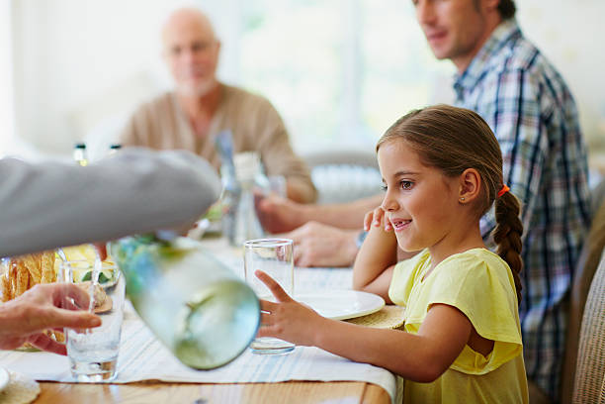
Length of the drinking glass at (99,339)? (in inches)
5.2 inches.
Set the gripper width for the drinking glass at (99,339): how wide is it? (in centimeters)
6.3 centimeters.
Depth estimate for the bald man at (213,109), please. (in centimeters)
315.3 centimeters.
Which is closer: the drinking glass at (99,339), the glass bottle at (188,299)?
The glass bottle.
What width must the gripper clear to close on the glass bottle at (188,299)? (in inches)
3.8 inches.
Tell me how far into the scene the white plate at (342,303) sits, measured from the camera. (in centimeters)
151.6 centimeters.
